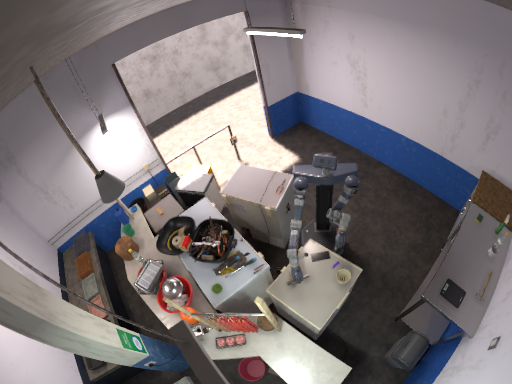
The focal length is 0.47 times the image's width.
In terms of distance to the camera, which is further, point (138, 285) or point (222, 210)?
point (222, 210)

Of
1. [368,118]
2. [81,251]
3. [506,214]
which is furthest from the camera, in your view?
[368,118]

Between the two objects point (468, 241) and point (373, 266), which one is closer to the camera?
point (468, 241)

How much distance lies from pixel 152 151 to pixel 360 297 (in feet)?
10.48

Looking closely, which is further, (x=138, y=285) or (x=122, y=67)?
(x=122, y=67)

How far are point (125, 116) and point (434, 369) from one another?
4.17m

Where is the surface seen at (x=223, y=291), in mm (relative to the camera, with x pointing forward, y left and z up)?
(1762, 253, -775)

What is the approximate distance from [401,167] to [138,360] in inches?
157.77

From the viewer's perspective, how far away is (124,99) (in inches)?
97.68

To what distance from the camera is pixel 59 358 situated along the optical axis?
140.4cm

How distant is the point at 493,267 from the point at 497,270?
55 mm

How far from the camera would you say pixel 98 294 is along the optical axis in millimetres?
2233

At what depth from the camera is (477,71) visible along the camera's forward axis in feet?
4.93

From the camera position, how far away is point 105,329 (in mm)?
1202

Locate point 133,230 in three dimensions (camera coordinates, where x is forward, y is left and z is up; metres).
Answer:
(2.450, 1.376, -0.432)

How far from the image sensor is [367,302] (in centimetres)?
223.4

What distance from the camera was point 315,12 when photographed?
270.9 cm

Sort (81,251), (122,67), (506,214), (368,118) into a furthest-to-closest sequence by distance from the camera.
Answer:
(122,67)
(368,118)
(81,251)
(506,214)

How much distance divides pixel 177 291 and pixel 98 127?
2.15 metres

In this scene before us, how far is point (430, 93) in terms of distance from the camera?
7.115 feet

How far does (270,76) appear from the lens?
3.65 meters

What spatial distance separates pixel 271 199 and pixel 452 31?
2658 millimetres

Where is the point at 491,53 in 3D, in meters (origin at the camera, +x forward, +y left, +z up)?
(1.248, -2.290, 1.347)
